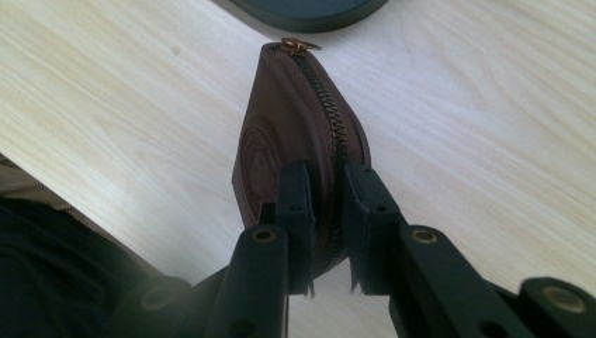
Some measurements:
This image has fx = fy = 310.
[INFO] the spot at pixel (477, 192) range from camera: 21.1 cm
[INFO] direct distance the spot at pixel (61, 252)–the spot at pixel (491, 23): 39.9 cm
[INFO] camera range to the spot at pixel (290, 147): 13.7 cm
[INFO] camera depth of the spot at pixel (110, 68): 23.0 cm
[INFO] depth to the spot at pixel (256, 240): 7.2 cm
